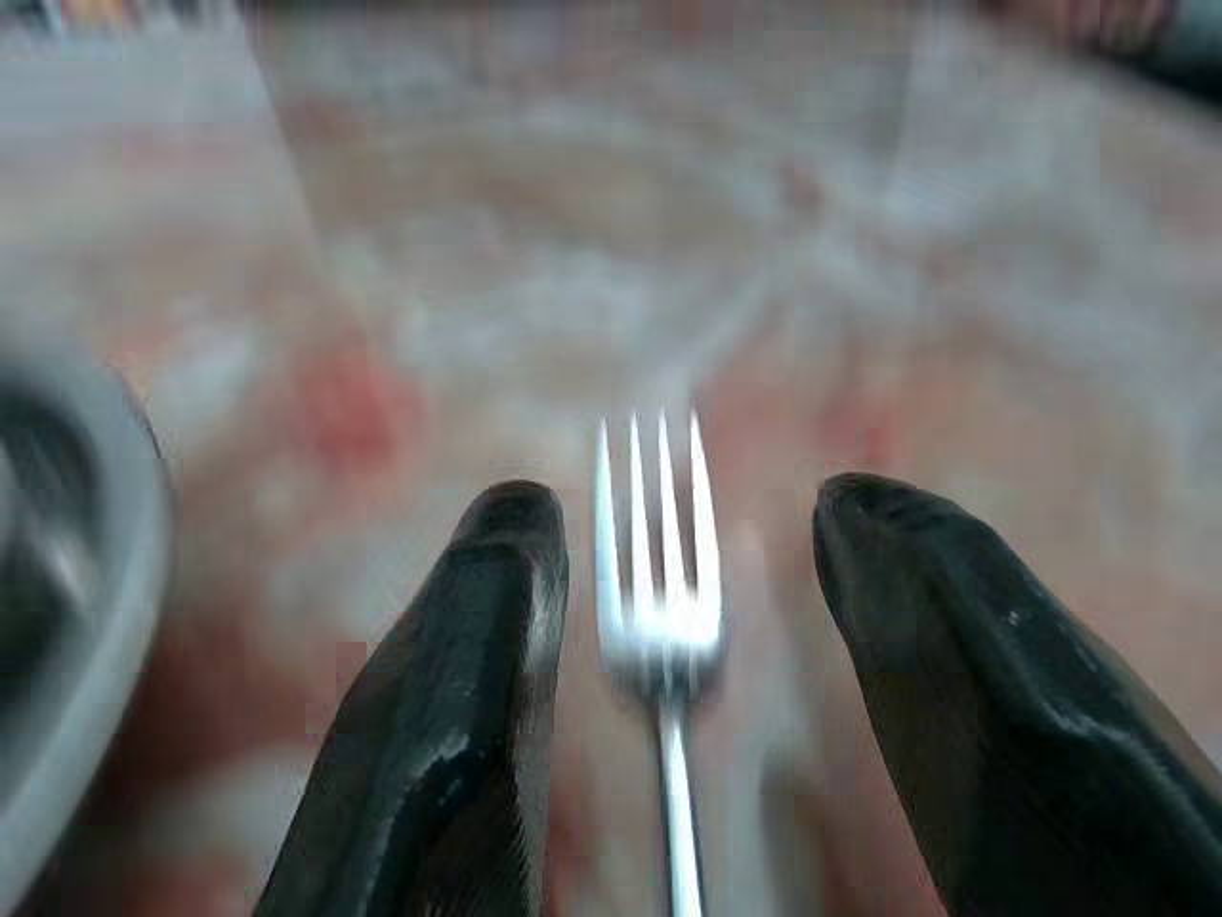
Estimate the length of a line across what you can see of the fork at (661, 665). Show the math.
Physical span ≈ 1.9 cm
Endpoints: (607, 668), (719, 663)
Apparent span = √((719 - 607)² + (668 - 663)²) = 112 px
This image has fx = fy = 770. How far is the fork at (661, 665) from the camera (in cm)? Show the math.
Depth = focal length × physical span / apparent span = 770 × 1.9 / 112 = 13.1 cm
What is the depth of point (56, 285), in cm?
25.4
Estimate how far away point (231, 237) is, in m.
0.277
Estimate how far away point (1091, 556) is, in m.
0.150
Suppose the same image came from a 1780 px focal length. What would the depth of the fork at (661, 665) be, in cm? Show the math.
Depth = focal length × physical span / apparent span = 1780 × 1.9 / 112 = 30.2 cm
